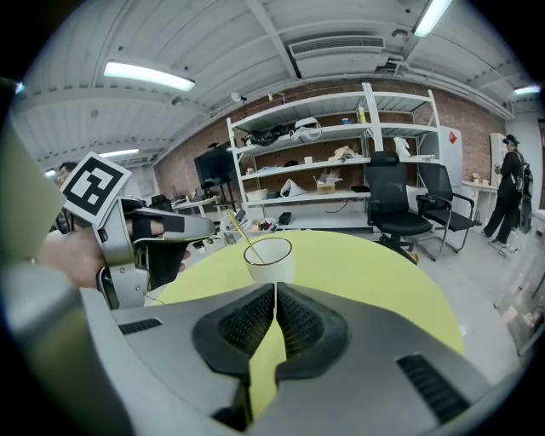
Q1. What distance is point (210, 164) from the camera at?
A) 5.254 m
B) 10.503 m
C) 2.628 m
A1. C

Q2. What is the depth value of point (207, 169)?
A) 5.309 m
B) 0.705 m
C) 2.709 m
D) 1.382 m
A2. C

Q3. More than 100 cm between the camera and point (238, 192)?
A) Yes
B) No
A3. A

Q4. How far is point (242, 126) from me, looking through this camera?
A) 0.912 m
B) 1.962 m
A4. B

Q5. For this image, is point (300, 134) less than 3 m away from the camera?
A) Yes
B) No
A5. A

